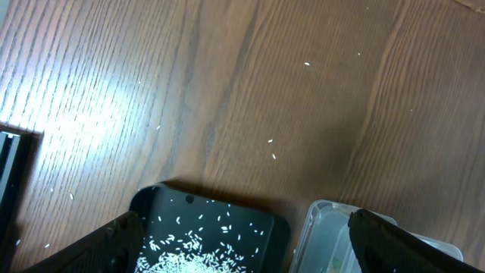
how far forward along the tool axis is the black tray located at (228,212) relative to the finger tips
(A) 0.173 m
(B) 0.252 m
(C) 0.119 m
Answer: (A)
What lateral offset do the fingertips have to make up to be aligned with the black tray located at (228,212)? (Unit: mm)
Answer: 20 mm to the left
